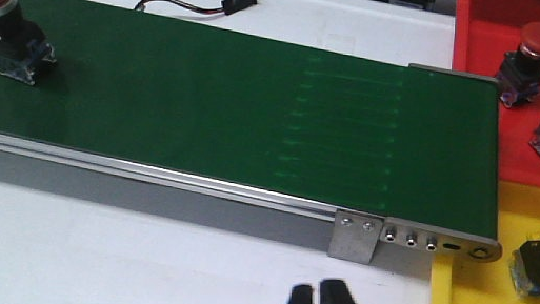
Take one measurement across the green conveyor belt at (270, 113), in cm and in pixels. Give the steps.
Real size ≈ 34.0 cm
Opposite edges: (54, 68), (495, 160)
Apparent size = √((495 − 54)² + (160 − 68)²) = 450 px
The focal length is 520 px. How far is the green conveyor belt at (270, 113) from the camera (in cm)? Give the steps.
Depth = focal length × real size ÷ apparent size = 520 × 34.0 ÷ 450 = 39.3 cm
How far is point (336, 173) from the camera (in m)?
0.367
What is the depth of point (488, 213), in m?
0.357
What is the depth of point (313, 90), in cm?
40.9
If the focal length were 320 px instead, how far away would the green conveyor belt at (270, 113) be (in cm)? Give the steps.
Depth = focal length × real size ÷ apparent size = 320 × 34.0 ÷ 450 = 24.2 cm
